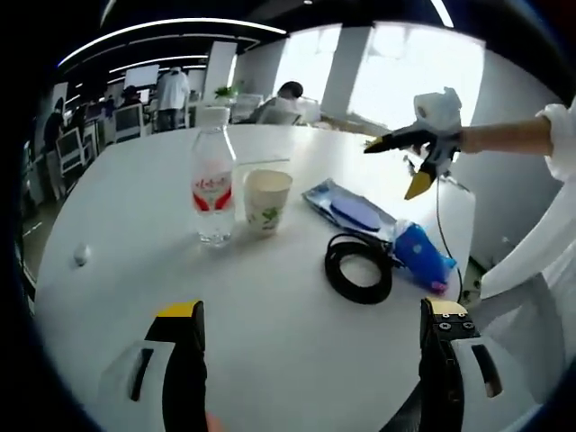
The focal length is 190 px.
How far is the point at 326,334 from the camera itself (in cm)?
18.0

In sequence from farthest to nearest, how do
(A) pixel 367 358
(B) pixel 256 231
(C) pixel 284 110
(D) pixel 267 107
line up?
(C) pixel 284 110 > (D) pixel 267 107 > (B) pixel 256 231 > (A) pixel 367 358

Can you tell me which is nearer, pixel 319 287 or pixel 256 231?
pixel 319 287

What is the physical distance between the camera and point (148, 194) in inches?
11.61

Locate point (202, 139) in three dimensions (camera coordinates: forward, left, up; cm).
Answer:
(16.1, 10.6, 8.4)

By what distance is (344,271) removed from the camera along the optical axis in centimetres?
25.9

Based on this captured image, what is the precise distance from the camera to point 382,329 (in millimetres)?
192

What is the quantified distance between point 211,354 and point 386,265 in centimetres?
25.9

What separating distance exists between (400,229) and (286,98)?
1.70 meters

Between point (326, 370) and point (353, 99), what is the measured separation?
10.049 feet

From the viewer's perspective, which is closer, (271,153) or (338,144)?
(271,153)

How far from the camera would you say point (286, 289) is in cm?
21.9

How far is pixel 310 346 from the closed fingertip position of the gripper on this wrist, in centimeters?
8.8

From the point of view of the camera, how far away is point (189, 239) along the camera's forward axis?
24.0cm

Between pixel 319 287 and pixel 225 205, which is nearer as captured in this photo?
pixel 225 205

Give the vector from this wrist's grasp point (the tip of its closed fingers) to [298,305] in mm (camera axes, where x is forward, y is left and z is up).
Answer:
(80, 7, -45)

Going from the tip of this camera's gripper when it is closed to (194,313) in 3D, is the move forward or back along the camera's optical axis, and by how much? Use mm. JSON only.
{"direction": "back", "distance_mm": 44}

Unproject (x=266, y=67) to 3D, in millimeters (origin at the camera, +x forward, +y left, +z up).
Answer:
(3625, 1019, 3967)

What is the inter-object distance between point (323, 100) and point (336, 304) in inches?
131.01

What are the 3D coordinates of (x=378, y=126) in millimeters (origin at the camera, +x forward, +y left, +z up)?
(2251, -984, 1305)

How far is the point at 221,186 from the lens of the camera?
192mm

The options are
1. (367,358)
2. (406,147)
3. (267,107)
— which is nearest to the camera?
(367,358)

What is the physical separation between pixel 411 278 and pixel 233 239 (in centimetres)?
28.8

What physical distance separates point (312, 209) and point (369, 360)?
11.08 inches

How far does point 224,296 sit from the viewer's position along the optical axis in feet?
0.62

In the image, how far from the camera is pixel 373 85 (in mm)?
2107

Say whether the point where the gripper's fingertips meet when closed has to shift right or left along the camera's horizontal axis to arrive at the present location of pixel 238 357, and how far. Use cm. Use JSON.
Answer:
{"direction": "left", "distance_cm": 6.2}
